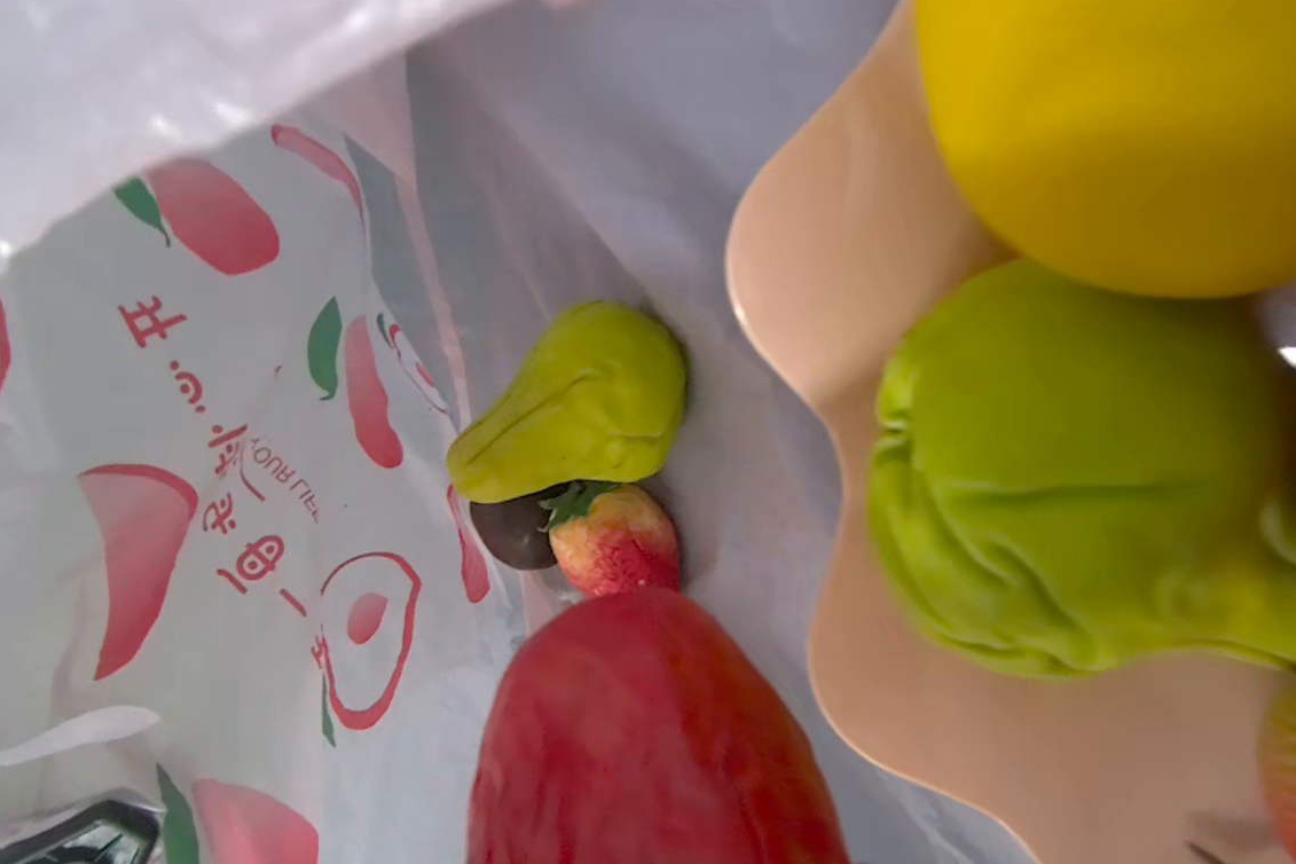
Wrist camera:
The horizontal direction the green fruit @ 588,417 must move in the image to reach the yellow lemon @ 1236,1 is right.
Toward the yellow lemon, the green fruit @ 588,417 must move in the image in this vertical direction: up.
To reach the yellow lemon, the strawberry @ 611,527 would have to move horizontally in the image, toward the right.
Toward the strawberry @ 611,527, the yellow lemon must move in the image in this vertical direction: down.
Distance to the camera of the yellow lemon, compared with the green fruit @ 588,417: closer.
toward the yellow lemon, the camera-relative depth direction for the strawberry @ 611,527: closer
